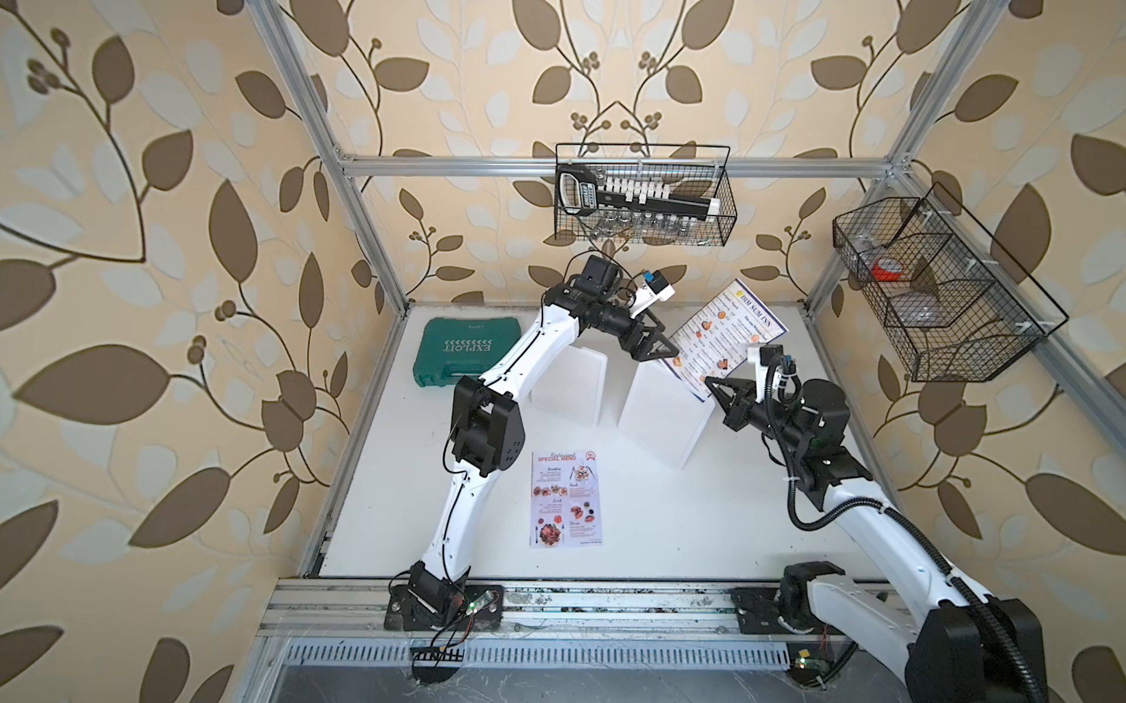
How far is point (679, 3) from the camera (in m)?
0.73
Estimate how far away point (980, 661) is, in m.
0.39
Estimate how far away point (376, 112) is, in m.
0.87
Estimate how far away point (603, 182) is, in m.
0.83
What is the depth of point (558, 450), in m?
0.94
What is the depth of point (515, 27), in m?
0.76
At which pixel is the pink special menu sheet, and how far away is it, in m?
(566, 500), 0.881 m
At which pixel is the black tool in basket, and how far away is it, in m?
(582, 187), 0.851 m
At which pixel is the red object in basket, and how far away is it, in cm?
(880, 273), 82.5 cm
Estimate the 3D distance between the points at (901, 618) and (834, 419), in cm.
24.1
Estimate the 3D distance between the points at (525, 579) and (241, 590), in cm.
46.3
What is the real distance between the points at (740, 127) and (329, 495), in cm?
116.2
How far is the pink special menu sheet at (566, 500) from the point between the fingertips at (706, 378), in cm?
37.6
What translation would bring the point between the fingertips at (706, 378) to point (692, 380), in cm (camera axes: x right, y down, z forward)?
-2.0, 0.4, 1.6
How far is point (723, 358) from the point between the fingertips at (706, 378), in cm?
4.9
